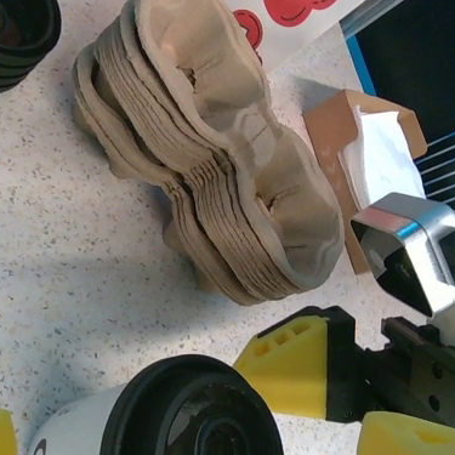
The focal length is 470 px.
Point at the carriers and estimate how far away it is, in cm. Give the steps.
Pixel: (204, 153)
Edges: (120, 13), (300, 292)
Size in pixels = √((300 − 120)² + (292 − 13)²) = 332 px
True size ≈ 19.7 cm
Distance from the camera = focal length × true size ÷ size in pixels = 470 × 19.7 ÷ 332 = 27.9 cm
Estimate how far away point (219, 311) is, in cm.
38.1
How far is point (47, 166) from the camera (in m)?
0.32
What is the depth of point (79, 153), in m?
0.34
